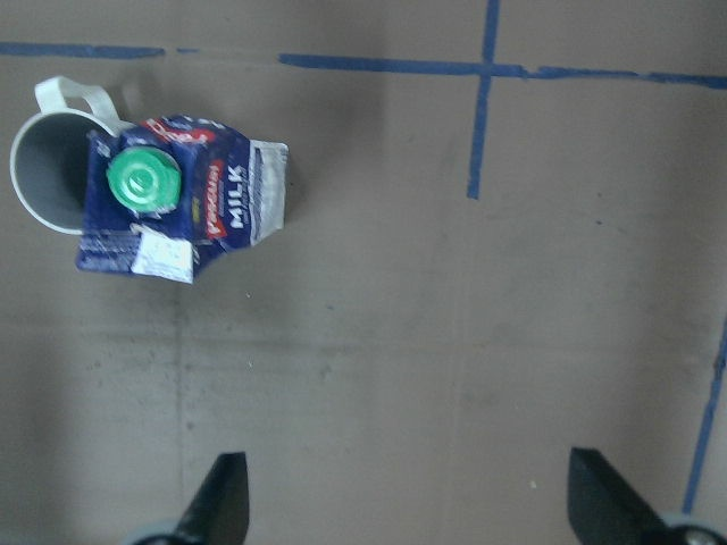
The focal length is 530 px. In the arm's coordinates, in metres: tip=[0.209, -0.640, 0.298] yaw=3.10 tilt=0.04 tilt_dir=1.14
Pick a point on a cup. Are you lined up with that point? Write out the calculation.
Cup: at (49, 152)
Going straight down, the gripper lands at: (385, 287)
Error right in the picture ≈ -0.239 m
Error up in the picture ≈ 0.114 m
Picture right, in the arm's axes = (cos(yaw), sin(yaw)) = (cos(3.10), sin(3.10)) = (-0.999, 0.042)
Picture up, in the arm's axes = (-sin(yaw), cos(yaw)) = (-0.042, -0.999)
Move = error right × picture right + error up × picture up = -0.239 × (-0.999, 0.042) + 0.114 × (-0.042, -0.999) = (0.234, -0.124) m
Target = tip + move = (0.209, -0.640) + (0.234, -0.124) = (0.443, -0.764) m
Distance to move = √(0.234² + (-0.124)²) = 0.265 m
Lined up (within 0.02 m)? 0.265 ≥ 0.02, so no
